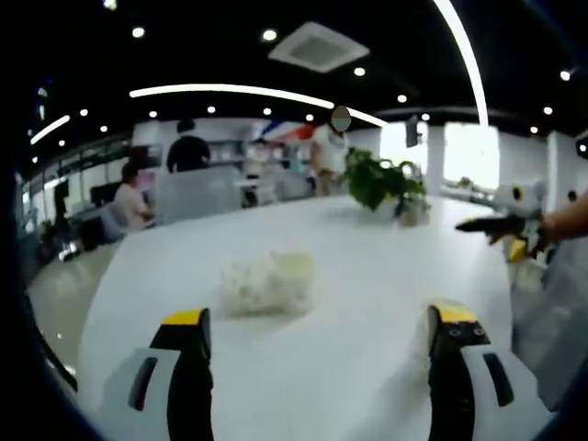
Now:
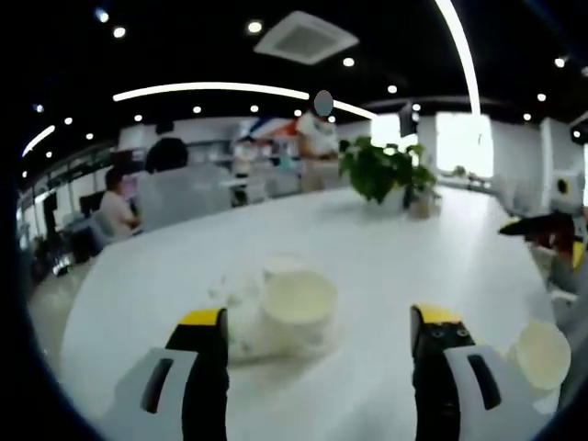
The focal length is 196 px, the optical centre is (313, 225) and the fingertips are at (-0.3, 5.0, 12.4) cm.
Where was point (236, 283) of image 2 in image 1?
[243, 273]
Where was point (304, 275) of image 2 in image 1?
[304, 268]
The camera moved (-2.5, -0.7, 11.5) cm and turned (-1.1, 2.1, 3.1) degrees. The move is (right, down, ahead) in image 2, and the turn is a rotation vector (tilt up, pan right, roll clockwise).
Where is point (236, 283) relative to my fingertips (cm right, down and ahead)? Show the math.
In image 1: (243, 273)
Lens distortion: too large to triangulate
Depth by eye ≈ 23.4 cm
Right of the camera ≈ -10.1 cm
Down from the camera ≈ 7.5 cm
From the fingertips = (right, down, depth) − fingertips = (-10.1, 7.5, 23.4) − (-0.3, 5.0, 12.4) = (-9.8, 2.5, 11.0) cm
Between the fingers? no
